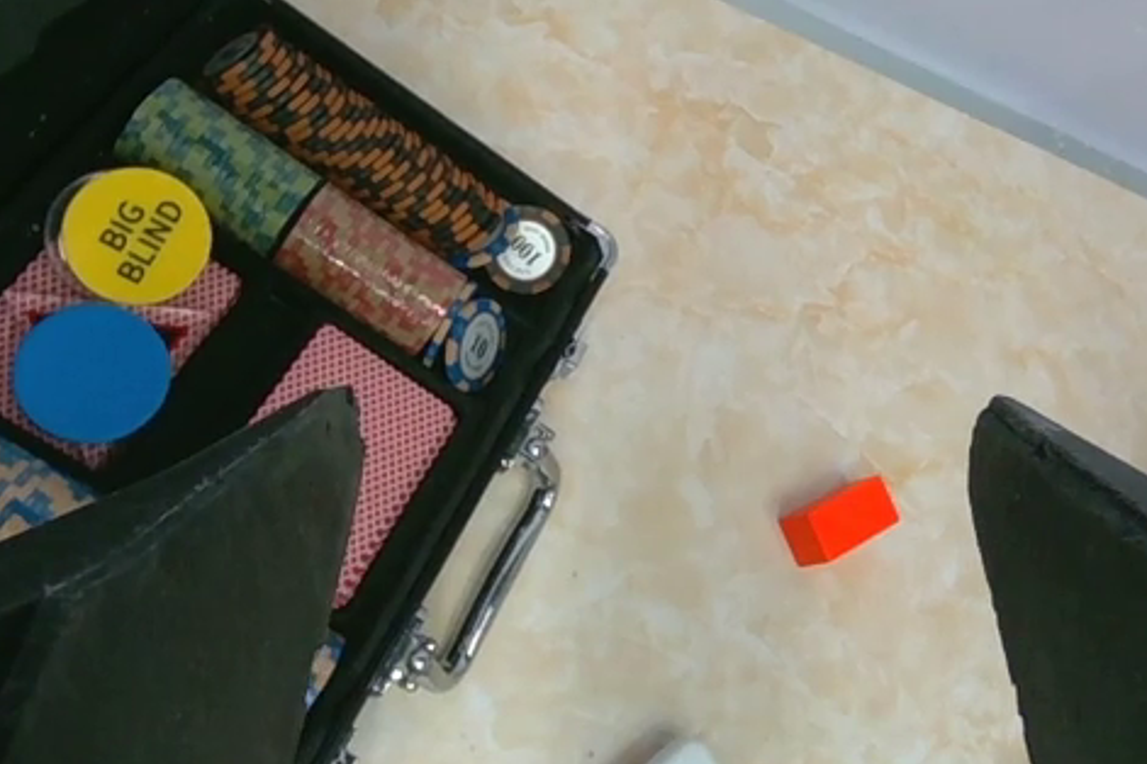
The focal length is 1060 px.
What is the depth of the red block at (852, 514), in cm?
53.0
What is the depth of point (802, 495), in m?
0.52
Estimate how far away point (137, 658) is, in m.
0.09
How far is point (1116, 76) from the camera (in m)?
0.67
